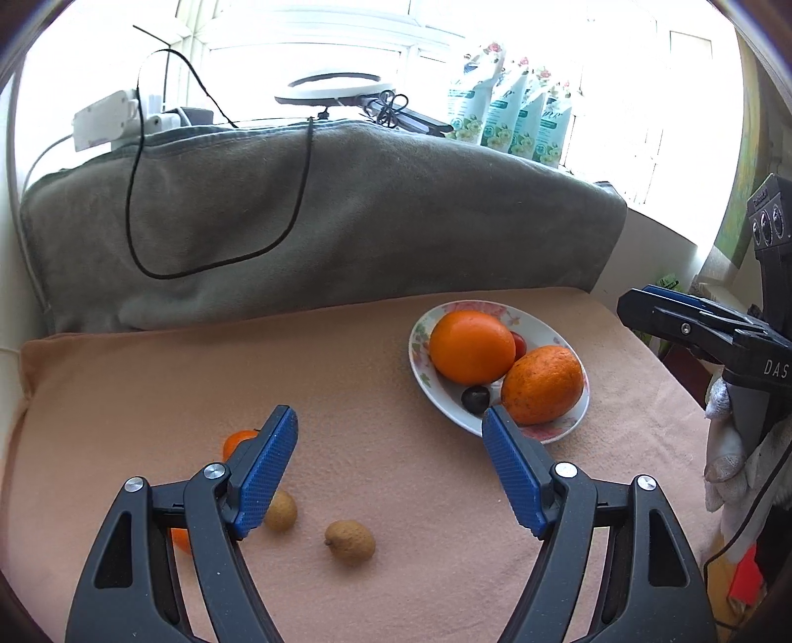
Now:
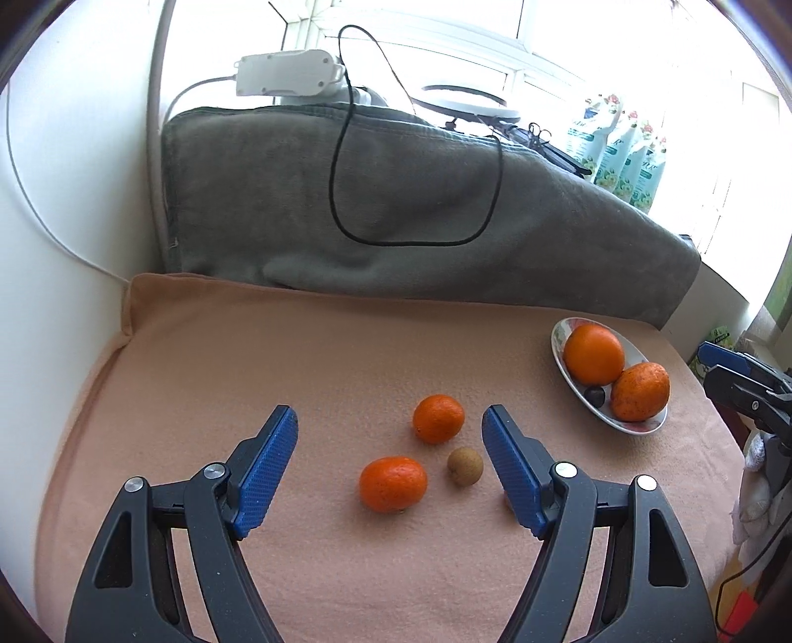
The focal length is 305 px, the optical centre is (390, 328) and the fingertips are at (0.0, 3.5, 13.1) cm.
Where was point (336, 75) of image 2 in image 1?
[131, 112]
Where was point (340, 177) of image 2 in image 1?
[143, 214]
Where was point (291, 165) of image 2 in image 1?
[108, 213]
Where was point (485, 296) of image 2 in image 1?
[331, 299]
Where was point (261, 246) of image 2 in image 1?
[111, 294]
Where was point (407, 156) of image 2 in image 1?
[192, 173]
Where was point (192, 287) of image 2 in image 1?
[66, 345]
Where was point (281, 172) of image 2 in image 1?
[104, 222]
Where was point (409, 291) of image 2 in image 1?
[238, 312]
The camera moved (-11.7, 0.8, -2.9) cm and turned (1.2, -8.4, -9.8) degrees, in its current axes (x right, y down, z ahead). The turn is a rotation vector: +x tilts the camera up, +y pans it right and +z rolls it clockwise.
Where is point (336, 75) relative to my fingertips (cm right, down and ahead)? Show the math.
Same point in image 1: (131, 112)
Lens distortion: too large to triangulate
Depth by eye ≈ 19.6 cm
Right of the camera ≈ -4.8 cm
Down from the camera ≈ -22.3 cm
Offset = (right, down, depth) − fingertips = (-4.8, -22.3, 19.6) − (0.0, 3.5, 13.1) = (-4.8, -25.8, 6.5) cm
Would the fingertips close on that exact spot? no
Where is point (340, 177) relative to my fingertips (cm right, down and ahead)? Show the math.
Same point in image 1: (143, 214)
Lens distortion: too large to triangulate
Depth by eye ≈ 23.6 cm
Right of the camera ≈ -4.3 cm
Down from the camera ≈ -13.0 cm
Offset = (right, down, depth) − fingertips = (-4.3, -13.0, 23.6) − (0.0, 3.5, 13.1) = (-4.3, -16.5, 10.5) cm
Would the fingertips close on that exact spot? no
